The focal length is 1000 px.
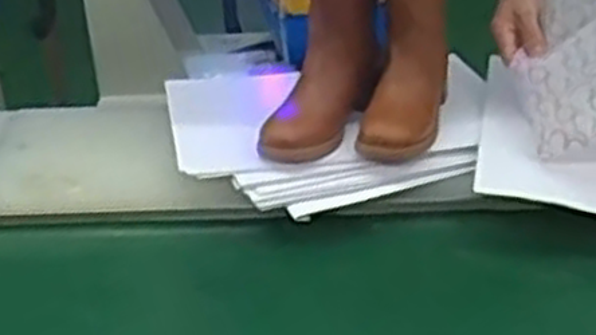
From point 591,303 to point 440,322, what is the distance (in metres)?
0.178

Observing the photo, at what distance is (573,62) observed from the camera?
1.273m

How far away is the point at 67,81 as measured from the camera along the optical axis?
2.647m

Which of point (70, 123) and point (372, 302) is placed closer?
point (372, 302)

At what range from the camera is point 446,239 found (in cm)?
122.0

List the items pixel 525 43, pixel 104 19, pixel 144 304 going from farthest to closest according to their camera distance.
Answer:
pixel 104 19 > pixel 525 43 > pixel 144 304

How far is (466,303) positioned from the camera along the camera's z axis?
1184mm

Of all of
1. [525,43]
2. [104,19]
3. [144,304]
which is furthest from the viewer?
[104,19]

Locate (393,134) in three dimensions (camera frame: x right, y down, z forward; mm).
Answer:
(123, -42, 1283)

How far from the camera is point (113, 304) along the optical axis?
1183mm

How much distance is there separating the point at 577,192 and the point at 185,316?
0.501 metres

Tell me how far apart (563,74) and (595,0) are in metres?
0.178

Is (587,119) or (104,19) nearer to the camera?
(587,119)

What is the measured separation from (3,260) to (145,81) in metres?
0.566

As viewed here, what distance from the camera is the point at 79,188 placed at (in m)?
1.314

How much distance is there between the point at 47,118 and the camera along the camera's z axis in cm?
148.2

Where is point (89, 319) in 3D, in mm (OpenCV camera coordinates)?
(-236, 172, 1176)

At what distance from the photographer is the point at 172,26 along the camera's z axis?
5.961ft

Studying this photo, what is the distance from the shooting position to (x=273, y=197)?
127.0 cm

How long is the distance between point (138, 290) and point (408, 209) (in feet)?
1.115

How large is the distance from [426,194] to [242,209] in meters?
0.231

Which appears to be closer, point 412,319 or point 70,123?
point 412,319

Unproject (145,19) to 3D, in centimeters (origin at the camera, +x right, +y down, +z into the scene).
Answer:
(-25.7, -25.1, 170.2)
